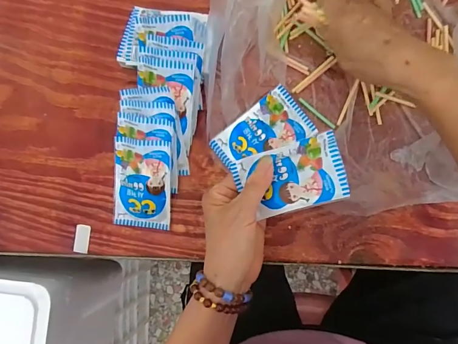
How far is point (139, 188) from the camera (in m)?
0.400
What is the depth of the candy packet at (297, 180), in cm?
33.6
